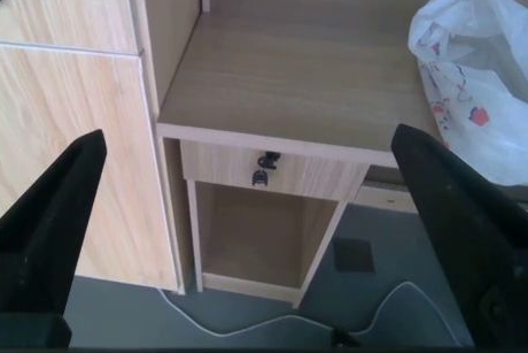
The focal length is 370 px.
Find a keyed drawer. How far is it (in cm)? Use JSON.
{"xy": [218, 165], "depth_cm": 59.1}
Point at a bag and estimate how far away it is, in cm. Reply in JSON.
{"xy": [494, 105], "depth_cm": 42.8}
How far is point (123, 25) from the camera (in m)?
0.43
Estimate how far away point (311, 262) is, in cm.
82.3
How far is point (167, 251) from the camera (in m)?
0.82
